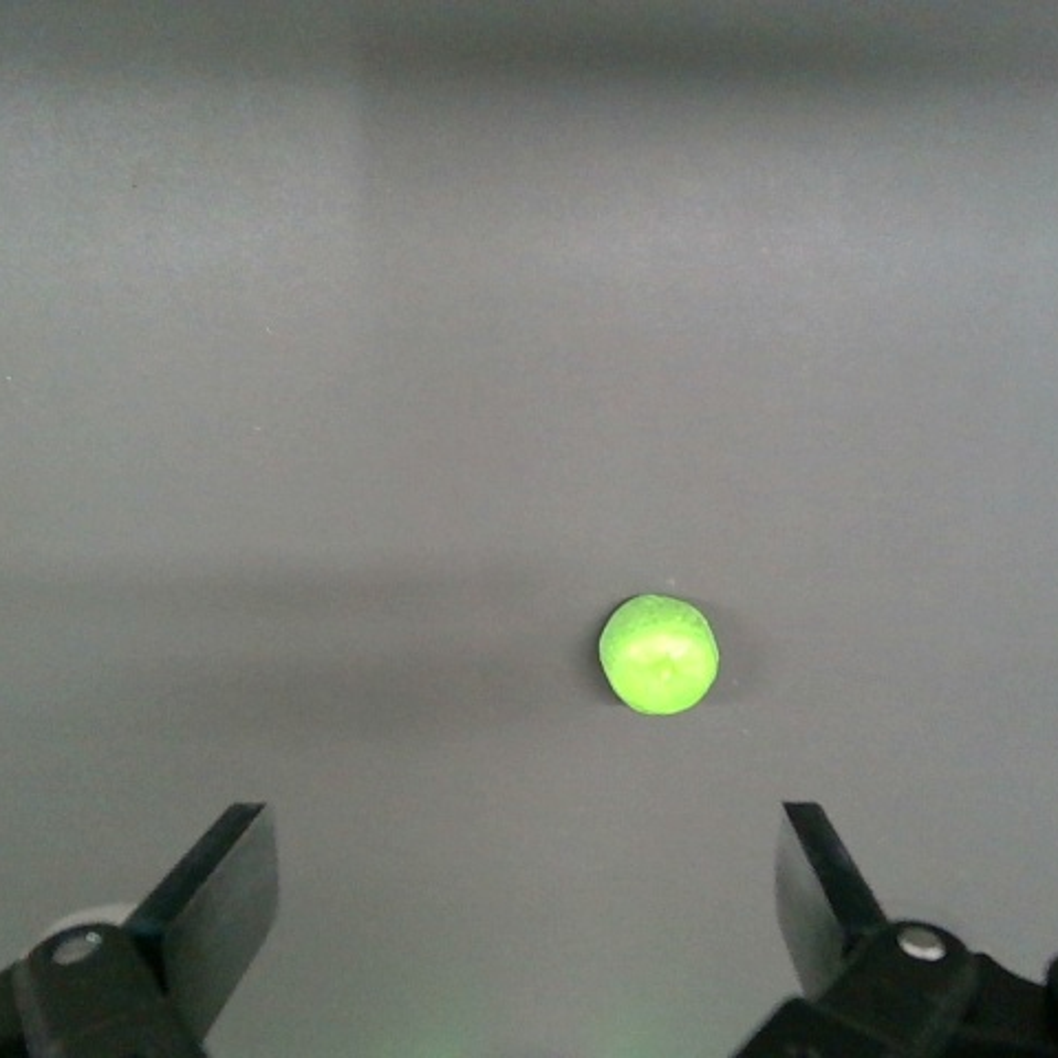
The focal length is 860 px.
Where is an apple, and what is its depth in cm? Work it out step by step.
Position in the image: (657, 653)
Opposite edges: (631, 598), (687, 710)
Size in the image = √((687 − 631)² + (710 − 598)²) = 125 px
Real size ≈ 8.0 cm
Distance = focal length × real size ÷ size in the image = 860 × 8.0 ÷ 125 = 55.0 cm
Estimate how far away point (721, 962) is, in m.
0.651
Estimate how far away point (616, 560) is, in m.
0.578
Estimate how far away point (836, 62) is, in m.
0.508
